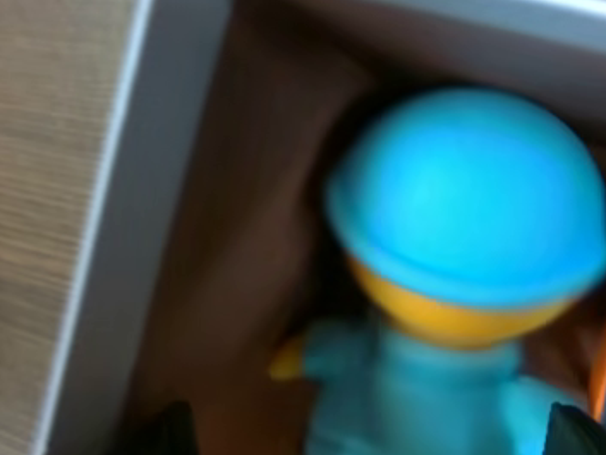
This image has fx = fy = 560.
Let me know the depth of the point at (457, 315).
101 mm

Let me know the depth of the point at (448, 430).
108 mm

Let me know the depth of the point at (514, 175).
97 mm

